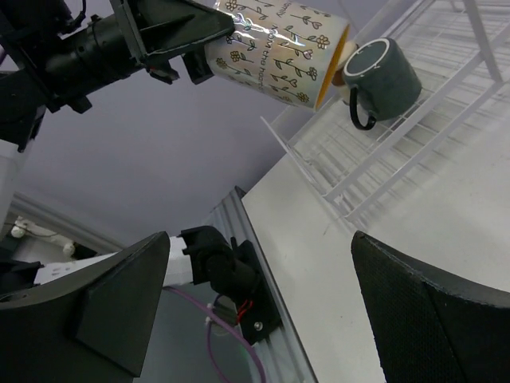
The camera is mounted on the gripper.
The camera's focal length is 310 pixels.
Query: Claim one: the tan cup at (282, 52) sits left of the dark grey mug. Claim two: the tan cup sits right of the dark grey mug. Which claim is true, the first claim or the second claim?
Result: the first claim
Query: Imagine walking toward the camera from a point far beyond both objects along its line of sight. Which would you reach first, the tan cup or the dark grey mug?
Result: the dark grey mug
Query: Under the convention that brightness falls off with distance from the lens in a depth image, which object shows up more brightly, the tan cup or the dark grey mug?
Result: the tan cup
Query: If air were blown at the dark grey mug from the photo's middle outward, which way would the dark grey mug be pushed, right or left?
Result: right
